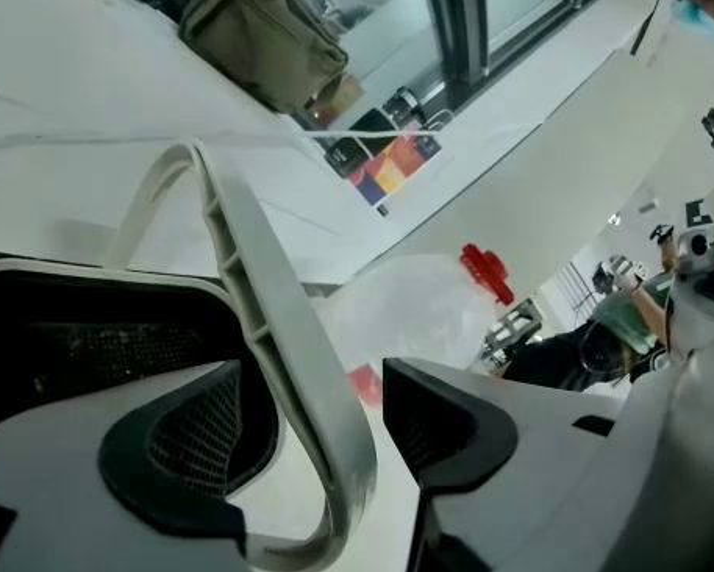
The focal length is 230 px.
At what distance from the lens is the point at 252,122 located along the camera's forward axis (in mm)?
264

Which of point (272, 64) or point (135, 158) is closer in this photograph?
point (135, 158)

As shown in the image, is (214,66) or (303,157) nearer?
(214,66)

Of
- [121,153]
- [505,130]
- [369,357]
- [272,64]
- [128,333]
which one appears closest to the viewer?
[121,153]

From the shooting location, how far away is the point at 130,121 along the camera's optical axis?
11.6cm

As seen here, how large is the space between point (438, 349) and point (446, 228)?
21.59 inches

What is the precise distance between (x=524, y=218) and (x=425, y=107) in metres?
0.568

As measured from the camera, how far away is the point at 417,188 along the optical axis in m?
0.852

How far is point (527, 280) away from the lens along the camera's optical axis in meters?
0.739

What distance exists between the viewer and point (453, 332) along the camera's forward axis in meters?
0.399

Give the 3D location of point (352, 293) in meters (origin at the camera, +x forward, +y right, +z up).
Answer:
(0.454, -0.008, -0.014)

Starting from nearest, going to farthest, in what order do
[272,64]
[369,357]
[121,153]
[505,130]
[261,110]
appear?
[121,153]
[272,64]
[261,110]
[369,357]
[505,130]

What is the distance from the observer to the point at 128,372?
169 mm

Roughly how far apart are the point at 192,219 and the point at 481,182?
2.925 feet

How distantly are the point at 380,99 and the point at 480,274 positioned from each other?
92.2 centimetres

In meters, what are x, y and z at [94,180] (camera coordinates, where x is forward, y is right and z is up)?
(0.126, -0.250, 0.094)

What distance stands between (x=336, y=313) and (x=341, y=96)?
0.832 metres

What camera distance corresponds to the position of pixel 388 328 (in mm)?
407

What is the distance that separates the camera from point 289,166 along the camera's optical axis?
31.4 centimetres

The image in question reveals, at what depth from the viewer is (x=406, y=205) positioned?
0.870m

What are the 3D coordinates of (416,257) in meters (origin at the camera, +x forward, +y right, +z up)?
(0.433, 0.109, 0.051)

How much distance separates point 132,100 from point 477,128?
40.68 inches

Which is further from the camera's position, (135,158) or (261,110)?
(261,110)
